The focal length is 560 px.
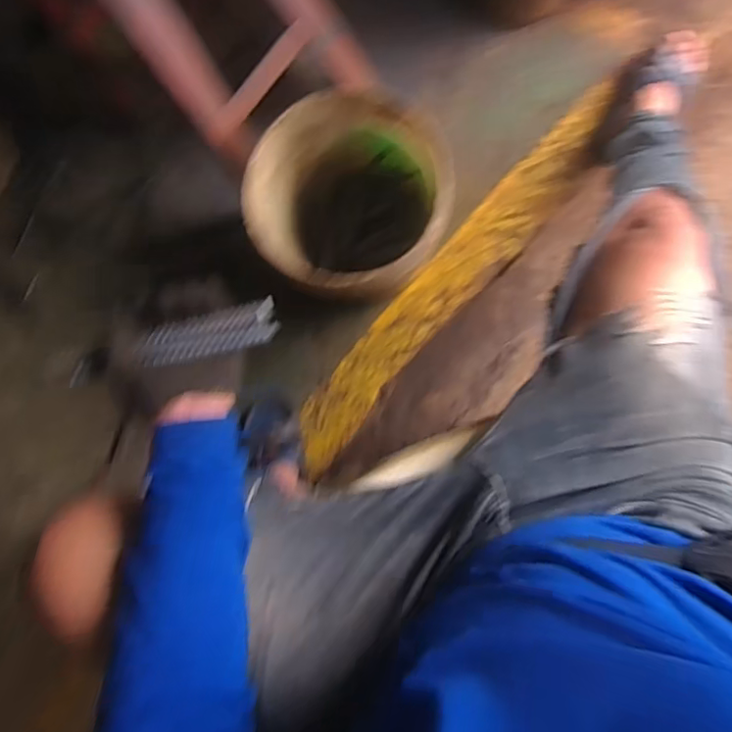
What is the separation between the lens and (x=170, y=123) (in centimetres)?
105.9

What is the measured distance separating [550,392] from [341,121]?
50.8cm

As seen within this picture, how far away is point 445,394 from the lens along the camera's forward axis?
115.1cm

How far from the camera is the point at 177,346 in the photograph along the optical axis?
53.6 cm

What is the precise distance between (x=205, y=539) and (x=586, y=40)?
109.4 cm

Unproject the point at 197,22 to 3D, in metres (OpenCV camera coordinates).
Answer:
(-0.329, -0.672, 0.992)

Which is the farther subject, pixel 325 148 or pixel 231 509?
pixel 325 148

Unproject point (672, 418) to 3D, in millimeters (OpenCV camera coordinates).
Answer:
(286, 44, 539)

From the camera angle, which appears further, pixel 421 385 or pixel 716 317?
pixel 421 385

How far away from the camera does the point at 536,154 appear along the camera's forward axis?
1.037 meters

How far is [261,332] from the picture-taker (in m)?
0.555

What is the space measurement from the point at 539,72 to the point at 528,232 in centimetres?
32.5

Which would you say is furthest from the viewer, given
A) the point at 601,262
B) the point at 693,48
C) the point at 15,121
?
the point at 15,121

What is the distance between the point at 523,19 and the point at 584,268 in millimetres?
663

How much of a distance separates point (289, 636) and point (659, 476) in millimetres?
346

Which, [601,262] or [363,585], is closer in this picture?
[363,585]

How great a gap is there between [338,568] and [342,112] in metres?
0.622

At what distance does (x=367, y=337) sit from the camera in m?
1.070

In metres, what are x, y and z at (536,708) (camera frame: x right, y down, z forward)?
(0.086, 0.167, 0.316)

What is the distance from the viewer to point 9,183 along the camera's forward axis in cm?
115.2

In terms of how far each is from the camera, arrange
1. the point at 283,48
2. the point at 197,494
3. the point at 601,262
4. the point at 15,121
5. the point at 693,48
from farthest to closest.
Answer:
the point at 15,121 > the point at 693,48 > the point at 283,48 > the point at 601,262 > the point at 197,494

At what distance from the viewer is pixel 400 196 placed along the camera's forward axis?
97.0 centimetres

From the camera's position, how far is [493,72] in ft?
3.359
